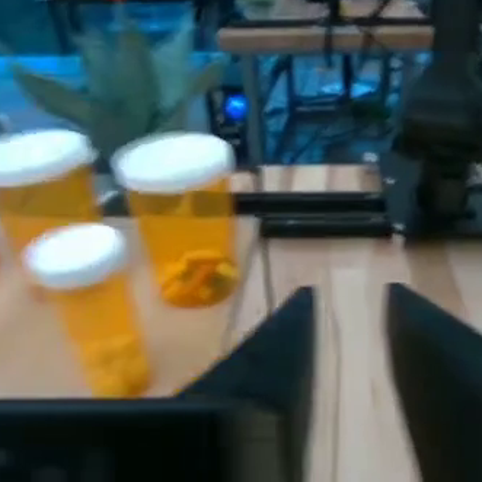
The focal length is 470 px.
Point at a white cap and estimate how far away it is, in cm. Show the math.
Pixel: (174, 162)
Endpoints: (114, 169), (233, 156)
Size in the image = √((233 - 114)² + (169 - 156)²) = 120 px
Actual size ≈ 4.7 cm
Distance = focal length · actual size / size in the image = 470 · 4.7 / 120 = 18.4 cm
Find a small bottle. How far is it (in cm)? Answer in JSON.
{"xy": [76, 257], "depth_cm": 14.2}
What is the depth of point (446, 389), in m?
0.07
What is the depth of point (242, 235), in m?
0.26
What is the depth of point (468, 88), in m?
0.42
